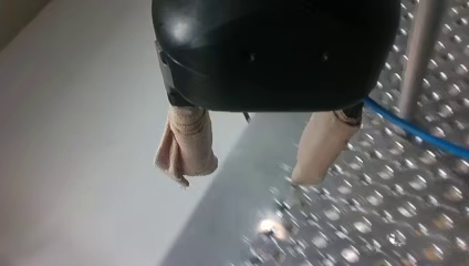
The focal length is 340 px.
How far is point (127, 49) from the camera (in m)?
1.562
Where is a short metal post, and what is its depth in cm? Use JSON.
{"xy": [437, 12], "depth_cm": 15.4}
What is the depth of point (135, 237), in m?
1.050
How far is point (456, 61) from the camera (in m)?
0.254
